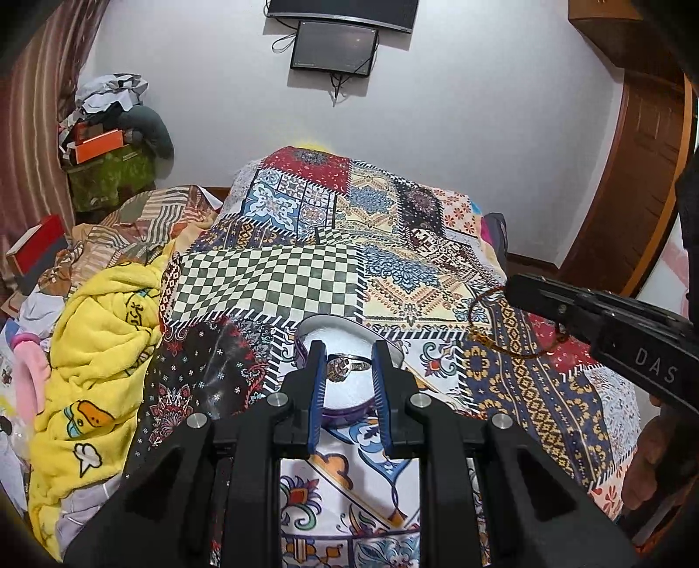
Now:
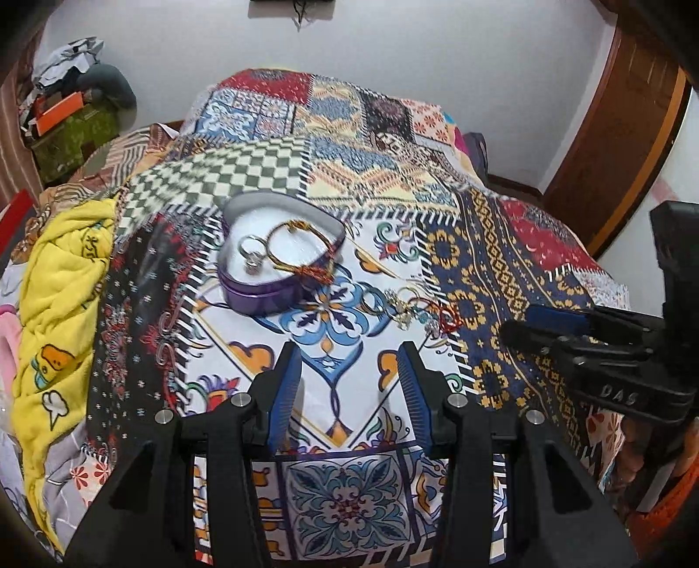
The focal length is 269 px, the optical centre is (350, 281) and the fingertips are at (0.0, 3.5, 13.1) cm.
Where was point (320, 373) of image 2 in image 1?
[382, 475]
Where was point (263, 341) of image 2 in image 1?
[337, 450]
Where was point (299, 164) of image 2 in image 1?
[356, 281]
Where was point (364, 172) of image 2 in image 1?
[412, 291]
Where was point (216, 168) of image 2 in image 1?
[277, 275]
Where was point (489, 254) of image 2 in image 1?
[513, 362]
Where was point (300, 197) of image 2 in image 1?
[358, 315]
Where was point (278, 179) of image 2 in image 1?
[337, 294]
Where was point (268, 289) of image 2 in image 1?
[343, 412]
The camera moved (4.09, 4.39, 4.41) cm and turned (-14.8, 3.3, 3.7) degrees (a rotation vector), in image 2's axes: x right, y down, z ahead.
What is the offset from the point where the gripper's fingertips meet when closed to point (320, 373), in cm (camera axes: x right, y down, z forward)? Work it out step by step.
In image 1: (382, 475)
Lens distortion: too large to triangulate
Depth by eye ~ 15.7 cm
Right of the camera ~ -1.9 cm
Down from the camera ~ 5.6 cm
From the fingertips = (right, down, depth) - fingertips = (-1.9, 5.6, 15.7) - (0.0, 3.5, 13.1) = (-1.9, 2.1, 2.6) cm
Between the fingers? no
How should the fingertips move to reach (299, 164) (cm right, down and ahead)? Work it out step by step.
In image 1: (356, 281)
Lens distortion: too large to triangulate
Depth by eye ~ 27.3 cm
Right of the camera ~ -5.6 cm
Down from the camera ~ -12.9 cm
From the fingertips = (right, down, depth) - fingertips = (-5.6, -12.9, 27.3) - (0.0, 3.5, 13.1) = (-5.6, -16.4, 14.2) cm
Between the fingers? no
